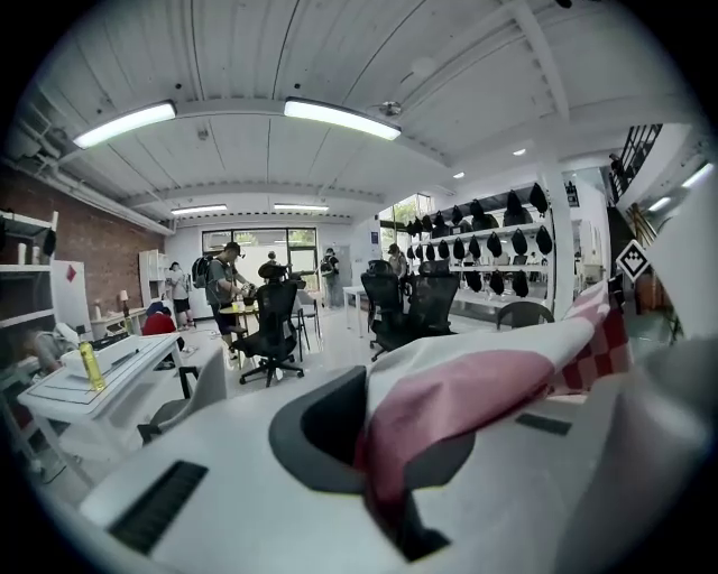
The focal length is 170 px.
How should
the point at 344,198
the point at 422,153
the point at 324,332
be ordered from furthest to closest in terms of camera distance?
the point at 344,198 → the point at 324,332 → the point at 422,153

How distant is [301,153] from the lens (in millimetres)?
2085

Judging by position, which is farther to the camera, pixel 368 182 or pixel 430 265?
pixel 368 182

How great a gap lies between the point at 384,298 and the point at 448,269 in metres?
0.697

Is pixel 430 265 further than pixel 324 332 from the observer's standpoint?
No

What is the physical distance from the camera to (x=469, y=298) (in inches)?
76.80

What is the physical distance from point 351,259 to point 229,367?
4.220 meters

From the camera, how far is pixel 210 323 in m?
3.518

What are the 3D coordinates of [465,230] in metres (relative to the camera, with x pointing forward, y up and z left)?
(2.057, 0.746, -1.387)

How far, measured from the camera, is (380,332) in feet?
5.657

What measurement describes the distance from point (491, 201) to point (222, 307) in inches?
141.46

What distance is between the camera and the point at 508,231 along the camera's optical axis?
1.429 metres

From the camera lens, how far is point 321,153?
215.8cm

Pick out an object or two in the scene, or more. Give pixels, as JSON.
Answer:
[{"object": "cloth", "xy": [471, 387]}]

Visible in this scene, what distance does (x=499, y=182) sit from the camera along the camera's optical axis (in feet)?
16.459

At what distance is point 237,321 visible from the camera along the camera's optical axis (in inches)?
66.92

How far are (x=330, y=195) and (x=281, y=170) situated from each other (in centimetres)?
119.9

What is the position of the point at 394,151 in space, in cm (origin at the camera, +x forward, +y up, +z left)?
(223.3, 208.5, -48.6)
